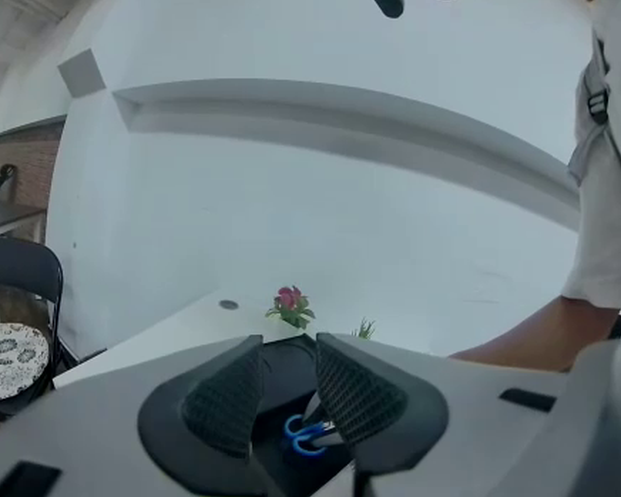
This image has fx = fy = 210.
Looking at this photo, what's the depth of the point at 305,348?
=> roughly 45.0 centimeters
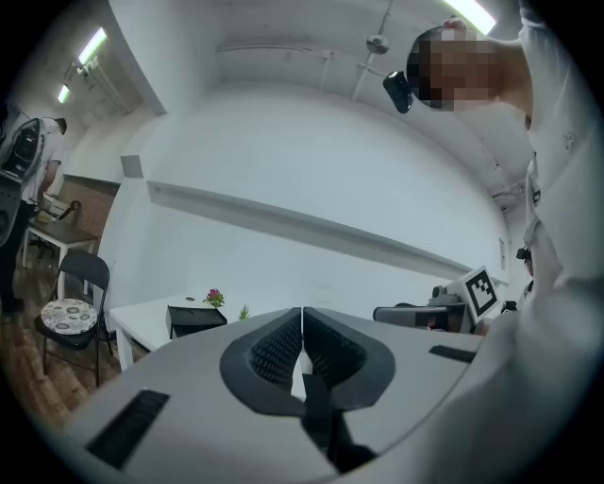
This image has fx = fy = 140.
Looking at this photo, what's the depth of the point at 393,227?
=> roughly 87.4 centimeters
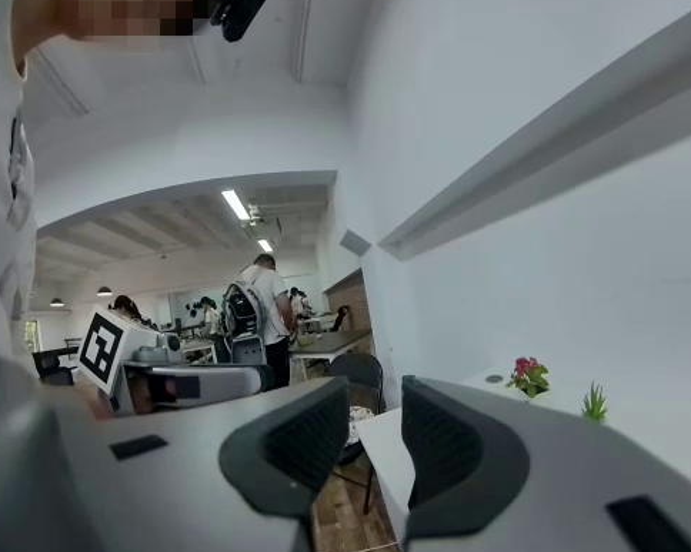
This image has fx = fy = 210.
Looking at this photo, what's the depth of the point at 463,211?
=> roughly 80.5 centimeters
